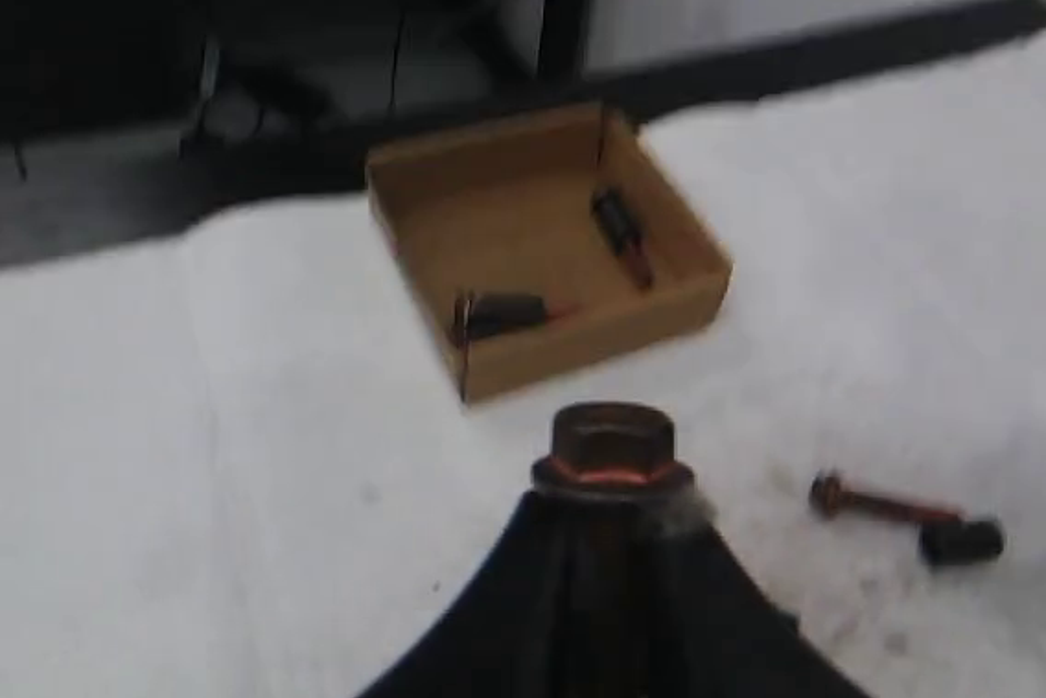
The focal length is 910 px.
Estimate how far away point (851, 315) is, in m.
0.53
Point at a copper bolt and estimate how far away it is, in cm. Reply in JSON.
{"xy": [833, 496], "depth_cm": 43.0}
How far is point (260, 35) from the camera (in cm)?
187.7
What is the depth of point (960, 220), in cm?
60.7
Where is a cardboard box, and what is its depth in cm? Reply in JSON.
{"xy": [481, 207], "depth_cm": 55.4}
